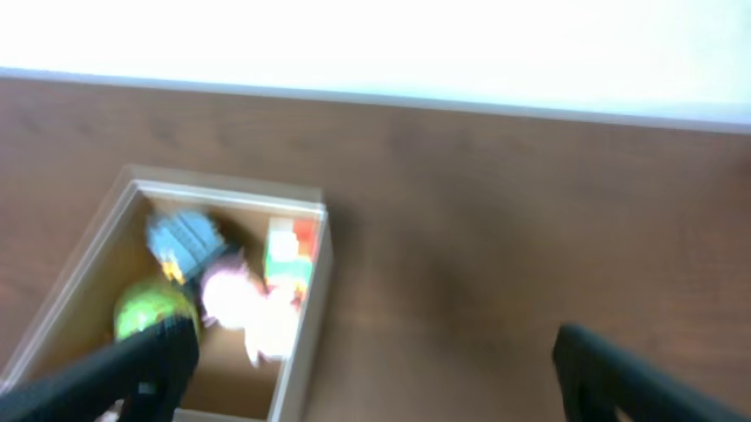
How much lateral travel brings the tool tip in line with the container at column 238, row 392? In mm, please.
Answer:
left: 122 millimetres
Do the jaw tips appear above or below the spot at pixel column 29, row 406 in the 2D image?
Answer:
above
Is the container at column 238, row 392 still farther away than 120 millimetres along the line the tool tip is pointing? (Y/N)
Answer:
Y
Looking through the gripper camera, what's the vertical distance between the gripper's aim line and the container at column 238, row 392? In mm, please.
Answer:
down: 222 millimetres
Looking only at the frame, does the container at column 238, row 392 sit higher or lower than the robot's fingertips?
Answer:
lower
